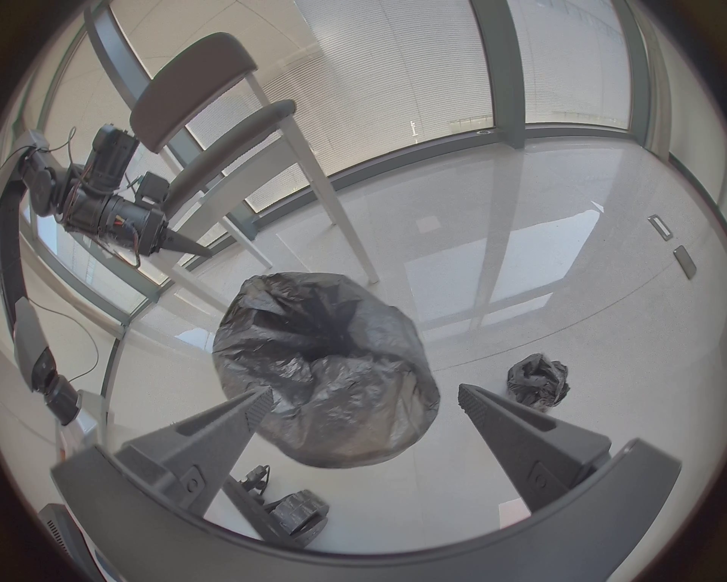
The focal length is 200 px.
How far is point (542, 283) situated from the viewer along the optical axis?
13.93 inches

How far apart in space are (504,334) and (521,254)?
0.225 m

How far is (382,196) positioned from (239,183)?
0.620m

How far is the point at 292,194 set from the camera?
963 mm

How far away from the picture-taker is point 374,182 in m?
0.846

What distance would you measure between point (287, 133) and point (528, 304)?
554 mm

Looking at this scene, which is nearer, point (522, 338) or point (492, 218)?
point (522, 338)

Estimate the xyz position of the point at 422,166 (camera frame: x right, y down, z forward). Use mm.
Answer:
(274, -578, 795)

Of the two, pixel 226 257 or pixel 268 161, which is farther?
pixel 226 257

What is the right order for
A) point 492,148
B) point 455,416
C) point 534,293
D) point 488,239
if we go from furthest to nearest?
1. point 492,148
2. point 488,239
3. point 534,293
4. point 455,416

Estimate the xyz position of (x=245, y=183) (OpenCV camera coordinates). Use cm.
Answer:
(-18.2, -16.6, 25.2)

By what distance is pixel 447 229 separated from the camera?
21.40 inches

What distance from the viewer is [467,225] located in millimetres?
525

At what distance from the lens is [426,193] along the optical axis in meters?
0.673

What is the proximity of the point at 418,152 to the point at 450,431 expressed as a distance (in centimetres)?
103.7

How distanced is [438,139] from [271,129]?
0.920 metres

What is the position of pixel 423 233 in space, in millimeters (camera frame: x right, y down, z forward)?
(186, -175, 569)

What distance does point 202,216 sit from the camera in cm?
24.7

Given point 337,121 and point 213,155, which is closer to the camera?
point 213,155

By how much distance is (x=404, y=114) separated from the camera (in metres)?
0.701

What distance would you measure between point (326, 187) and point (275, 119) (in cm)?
13.7

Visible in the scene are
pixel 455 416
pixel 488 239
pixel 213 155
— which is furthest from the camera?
pixel 488 239

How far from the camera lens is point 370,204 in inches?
29.62
